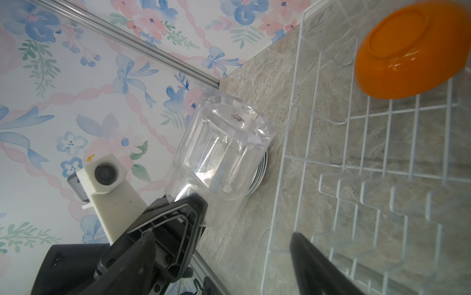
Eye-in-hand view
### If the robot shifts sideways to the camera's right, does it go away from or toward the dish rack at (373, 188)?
toward

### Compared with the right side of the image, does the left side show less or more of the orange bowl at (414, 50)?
less

